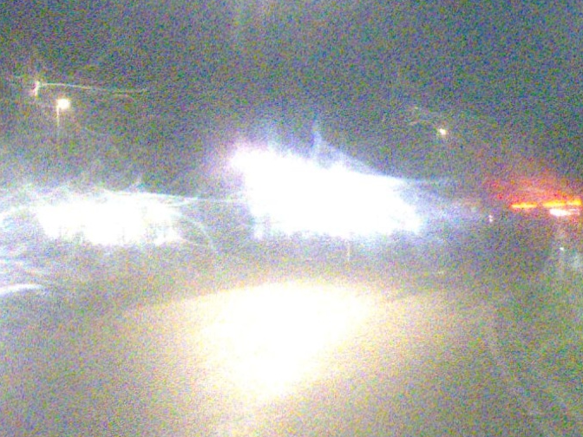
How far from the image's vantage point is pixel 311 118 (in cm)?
6900

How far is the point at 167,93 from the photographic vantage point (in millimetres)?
68847

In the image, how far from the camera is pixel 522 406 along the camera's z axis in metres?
23.4

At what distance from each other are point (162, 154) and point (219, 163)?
1321 millimetres

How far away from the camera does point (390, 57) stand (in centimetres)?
6902

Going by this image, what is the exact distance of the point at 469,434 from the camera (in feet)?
66.9

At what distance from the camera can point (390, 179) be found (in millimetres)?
68951

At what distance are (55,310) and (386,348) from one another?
30104 mm

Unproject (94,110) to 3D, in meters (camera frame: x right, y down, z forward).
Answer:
(-4.54, -2.47, 68.81)

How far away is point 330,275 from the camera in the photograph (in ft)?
227

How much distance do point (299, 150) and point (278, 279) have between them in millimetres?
3031

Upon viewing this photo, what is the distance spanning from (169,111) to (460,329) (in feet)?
27.6

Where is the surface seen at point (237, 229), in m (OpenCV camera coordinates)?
(-1.26, 0.25, 69.00)

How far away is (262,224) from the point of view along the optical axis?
6908 centimetres

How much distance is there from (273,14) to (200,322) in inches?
287

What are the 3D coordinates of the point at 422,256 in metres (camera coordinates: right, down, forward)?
(3.05, 0.87, 69.00)

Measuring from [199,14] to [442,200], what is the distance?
23.2 feet

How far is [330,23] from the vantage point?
68.9 meters
